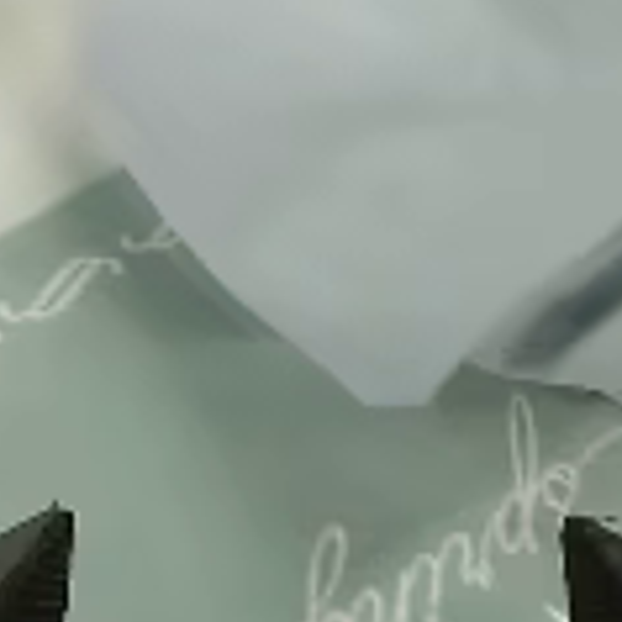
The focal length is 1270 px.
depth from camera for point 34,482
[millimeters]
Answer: I'd estimate 315 mm.
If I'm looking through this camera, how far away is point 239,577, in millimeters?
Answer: The camera is 332 mm from point 239,577.
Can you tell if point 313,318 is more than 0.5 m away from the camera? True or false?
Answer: False
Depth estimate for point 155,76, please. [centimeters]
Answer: 31.6 cm or so.
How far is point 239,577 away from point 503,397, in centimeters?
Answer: approx 8.7 cm
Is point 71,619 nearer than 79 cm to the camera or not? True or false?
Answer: True
